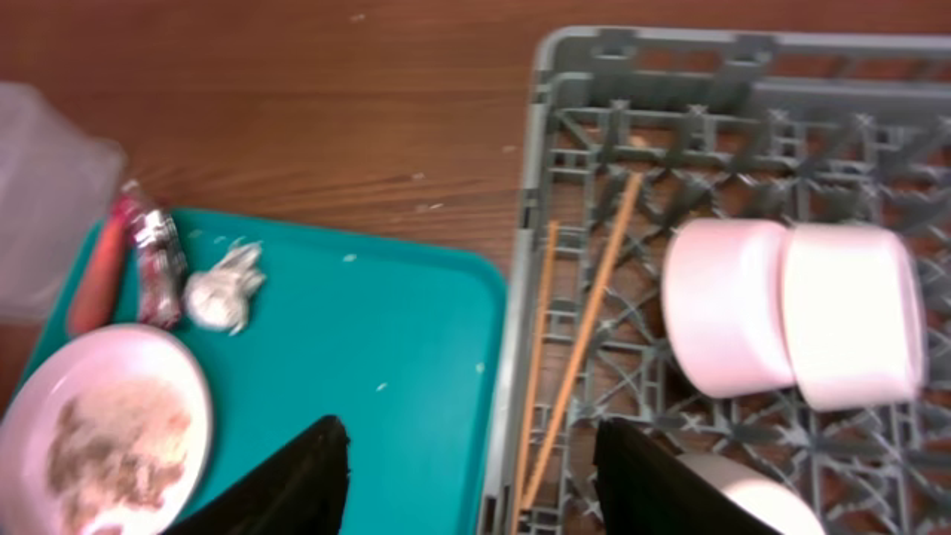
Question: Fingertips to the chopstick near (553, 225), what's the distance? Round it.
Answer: Approx. 13 in

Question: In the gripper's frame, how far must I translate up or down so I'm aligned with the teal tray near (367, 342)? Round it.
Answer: Down: 6 in

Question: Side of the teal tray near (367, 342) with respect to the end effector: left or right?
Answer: Left

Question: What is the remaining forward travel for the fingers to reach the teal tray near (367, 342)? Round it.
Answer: Approx. 11 in

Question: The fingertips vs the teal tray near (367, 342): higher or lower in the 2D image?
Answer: Lower

